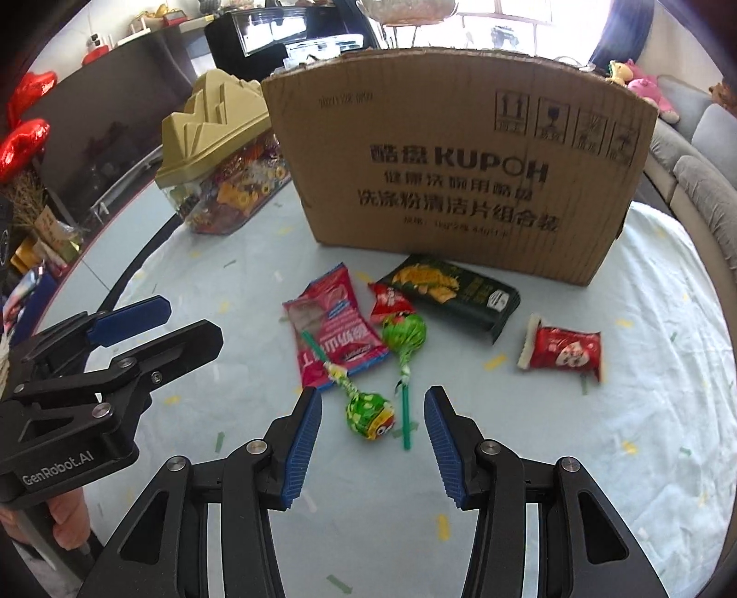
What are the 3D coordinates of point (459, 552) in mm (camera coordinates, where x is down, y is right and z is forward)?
(116, 43, 99)

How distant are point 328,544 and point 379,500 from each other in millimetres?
38

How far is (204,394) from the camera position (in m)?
0.17

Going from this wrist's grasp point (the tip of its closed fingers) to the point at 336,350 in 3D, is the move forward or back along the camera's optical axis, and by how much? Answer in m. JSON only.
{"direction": "forward", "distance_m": 0.034}

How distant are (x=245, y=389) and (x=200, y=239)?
0.752 feet

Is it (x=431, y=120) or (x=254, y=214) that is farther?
(x=254, y=214)

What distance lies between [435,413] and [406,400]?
4.7 cm

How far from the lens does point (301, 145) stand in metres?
0.15

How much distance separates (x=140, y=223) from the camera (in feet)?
2.65

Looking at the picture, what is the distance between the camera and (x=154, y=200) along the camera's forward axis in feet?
2.72

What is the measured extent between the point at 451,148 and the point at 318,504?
202 millimetres

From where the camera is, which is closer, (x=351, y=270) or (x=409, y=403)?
(x=409, y=403)

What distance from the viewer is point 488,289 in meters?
0.17

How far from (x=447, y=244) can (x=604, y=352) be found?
0.445ft

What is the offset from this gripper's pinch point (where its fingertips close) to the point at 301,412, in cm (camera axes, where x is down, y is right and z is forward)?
(-0.2, -2.7, -3.2)

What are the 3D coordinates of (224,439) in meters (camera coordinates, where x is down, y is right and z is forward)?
(0.079, -0.095, 0.151)

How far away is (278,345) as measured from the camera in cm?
18.7

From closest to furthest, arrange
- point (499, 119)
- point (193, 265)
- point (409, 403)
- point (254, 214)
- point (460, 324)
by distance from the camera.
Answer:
point (499, 119)
point (409, 403)
point (460, 324)
point (193, 265)
point (254, 214)

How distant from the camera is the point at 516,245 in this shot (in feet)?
0.55

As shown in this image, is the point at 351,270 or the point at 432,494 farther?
the point at 351,270

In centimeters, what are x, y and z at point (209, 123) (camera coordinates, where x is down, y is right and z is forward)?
(-20.4, -17.1, 20.9)

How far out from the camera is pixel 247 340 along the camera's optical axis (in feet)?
0.64

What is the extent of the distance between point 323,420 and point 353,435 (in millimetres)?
20

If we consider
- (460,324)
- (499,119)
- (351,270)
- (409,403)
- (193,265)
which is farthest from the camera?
(193,265)

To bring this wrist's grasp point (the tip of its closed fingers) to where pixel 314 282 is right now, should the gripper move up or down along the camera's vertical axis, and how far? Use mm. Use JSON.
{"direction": "up", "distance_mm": 61}

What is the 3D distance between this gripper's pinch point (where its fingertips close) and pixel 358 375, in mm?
38

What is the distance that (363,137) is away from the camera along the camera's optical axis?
139mm
